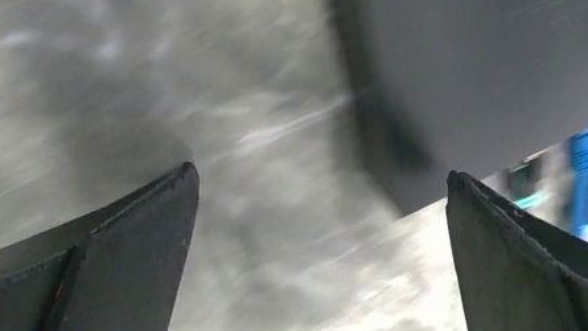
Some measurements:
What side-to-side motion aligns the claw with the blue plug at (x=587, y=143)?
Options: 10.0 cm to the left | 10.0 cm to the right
10.0 cm to the right
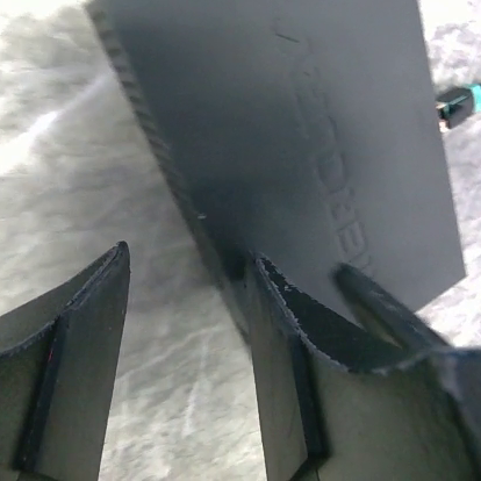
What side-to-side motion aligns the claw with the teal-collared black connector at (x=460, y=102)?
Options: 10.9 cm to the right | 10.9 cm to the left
10.9 cm to the right
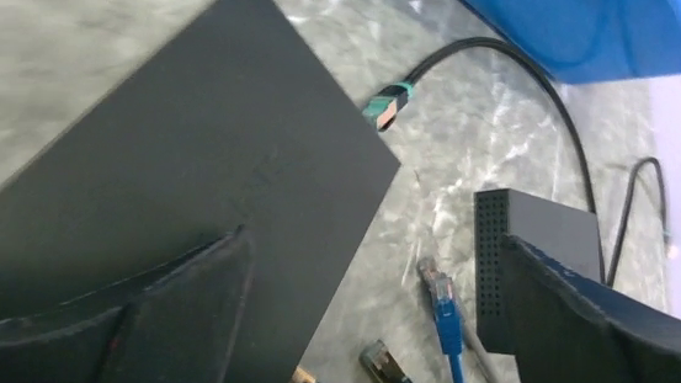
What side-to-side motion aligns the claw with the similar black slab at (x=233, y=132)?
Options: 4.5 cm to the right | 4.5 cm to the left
4.5 cm to the left
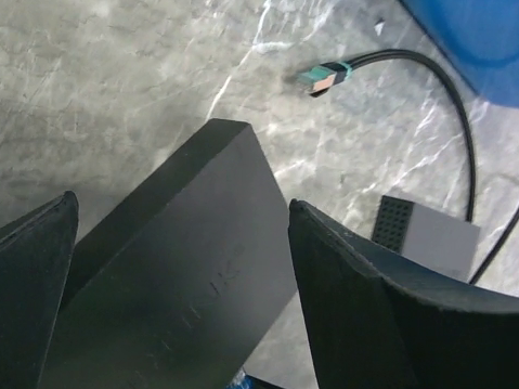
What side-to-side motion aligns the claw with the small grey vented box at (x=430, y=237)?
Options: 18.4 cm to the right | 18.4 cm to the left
18.4 cm to the right
